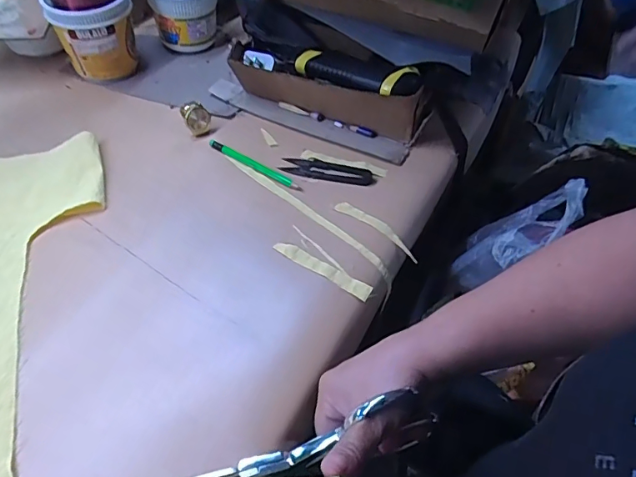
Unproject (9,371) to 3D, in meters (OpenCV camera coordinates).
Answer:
(-0.232, 0.100, 0.356)

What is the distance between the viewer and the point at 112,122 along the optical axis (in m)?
0.54

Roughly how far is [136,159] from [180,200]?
0.258ft

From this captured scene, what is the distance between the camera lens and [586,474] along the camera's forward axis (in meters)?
0.17

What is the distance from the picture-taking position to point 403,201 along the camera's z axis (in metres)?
0.47

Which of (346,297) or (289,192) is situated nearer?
(346,297)

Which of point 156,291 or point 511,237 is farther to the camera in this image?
point 511,237

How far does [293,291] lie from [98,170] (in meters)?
0.24

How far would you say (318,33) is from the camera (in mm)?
545

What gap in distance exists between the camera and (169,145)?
519mm

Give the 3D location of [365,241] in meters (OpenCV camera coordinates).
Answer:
(0.044, 0.003, 0.434)

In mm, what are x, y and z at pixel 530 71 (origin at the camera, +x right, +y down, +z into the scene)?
(373, -293, 831)

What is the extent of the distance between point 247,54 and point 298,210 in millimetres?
204

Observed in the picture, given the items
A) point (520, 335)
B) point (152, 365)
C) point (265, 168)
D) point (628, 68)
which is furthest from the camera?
point (628, 68)

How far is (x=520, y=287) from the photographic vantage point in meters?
0.30

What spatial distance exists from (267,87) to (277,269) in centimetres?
23.1

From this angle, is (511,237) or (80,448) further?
(511,237)

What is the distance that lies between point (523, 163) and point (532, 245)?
12.65 inches

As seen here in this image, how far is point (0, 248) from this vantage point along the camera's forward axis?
1.398 ft

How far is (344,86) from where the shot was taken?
1.627 ft

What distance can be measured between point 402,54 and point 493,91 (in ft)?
0.56

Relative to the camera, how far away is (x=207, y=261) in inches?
16.74

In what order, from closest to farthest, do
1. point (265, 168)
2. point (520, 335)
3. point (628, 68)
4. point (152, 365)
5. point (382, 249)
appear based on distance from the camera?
point (520, 335) → point (152, 365) → point (382, 249) → point (265, 168) → point (628, 68)
